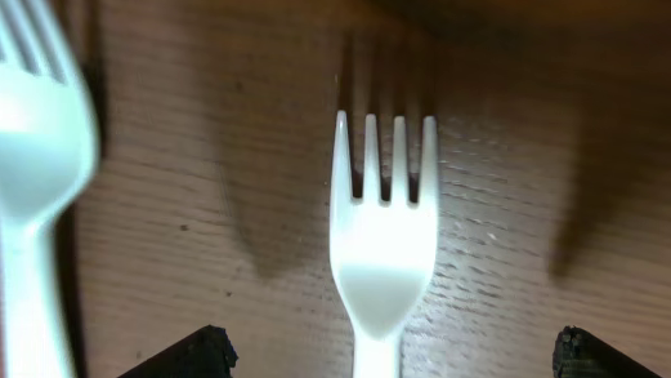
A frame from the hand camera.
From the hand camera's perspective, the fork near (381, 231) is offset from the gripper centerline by 2.5 centimeters up.
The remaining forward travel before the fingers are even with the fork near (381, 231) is 1.1 centimeters.
